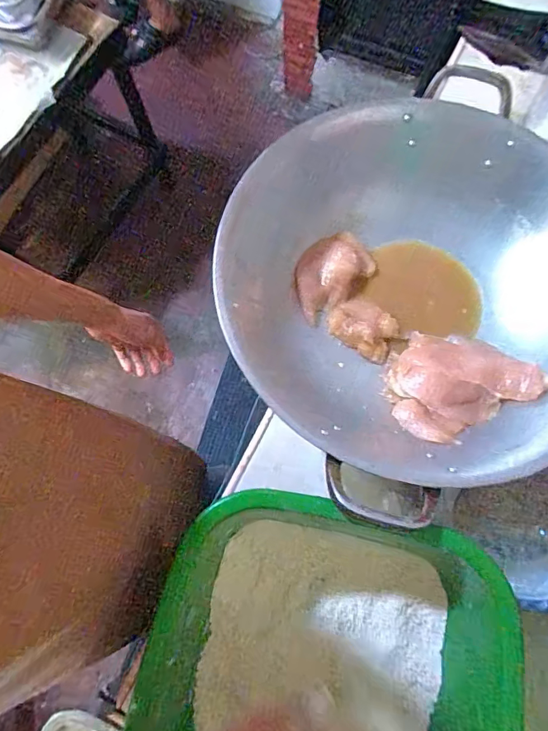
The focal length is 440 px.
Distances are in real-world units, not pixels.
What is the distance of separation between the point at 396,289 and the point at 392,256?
0.04 meters

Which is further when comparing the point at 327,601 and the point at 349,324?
the point at 349,324

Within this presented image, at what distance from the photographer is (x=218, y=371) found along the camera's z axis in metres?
1.44

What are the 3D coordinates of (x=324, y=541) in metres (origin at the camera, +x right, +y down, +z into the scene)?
(0.055, 0.193, 0.479)

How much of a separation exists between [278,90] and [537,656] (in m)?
1.96

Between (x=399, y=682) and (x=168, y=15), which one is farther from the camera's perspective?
(x=168, y=15)

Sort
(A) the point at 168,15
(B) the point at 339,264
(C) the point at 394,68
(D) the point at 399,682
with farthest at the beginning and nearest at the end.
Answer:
(A) the point at 168,15
(C) the point at 394,68
(B) the point at 339,264
(D) the point at 399,682

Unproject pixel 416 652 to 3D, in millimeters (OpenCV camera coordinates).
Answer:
(149, 300, 454)

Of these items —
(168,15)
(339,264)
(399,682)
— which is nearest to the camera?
(399,682)

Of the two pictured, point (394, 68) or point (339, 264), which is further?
point (394, 68)

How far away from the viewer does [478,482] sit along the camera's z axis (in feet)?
1.30

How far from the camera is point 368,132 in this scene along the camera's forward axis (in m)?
0.55

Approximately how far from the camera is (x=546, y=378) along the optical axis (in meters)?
0.48

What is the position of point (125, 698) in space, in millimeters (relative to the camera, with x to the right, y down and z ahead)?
(-158, 354, 467)

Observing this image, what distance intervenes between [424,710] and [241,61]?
2.18 m

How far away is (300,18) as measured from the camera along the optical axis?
1.52 metres

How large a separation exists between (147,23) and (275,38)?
1.853ft

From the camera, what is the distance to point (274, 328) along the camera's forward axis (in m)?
0.51

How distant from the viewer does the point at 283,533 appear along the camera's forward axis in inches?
18.87

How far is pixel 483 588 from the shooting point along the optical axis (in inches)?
16.14

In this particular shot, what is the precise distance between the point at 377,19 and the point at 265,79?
612 mm

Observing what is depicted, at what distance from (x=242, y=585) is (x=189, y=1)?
7.108 feet

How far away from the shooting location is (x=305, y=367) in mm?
501
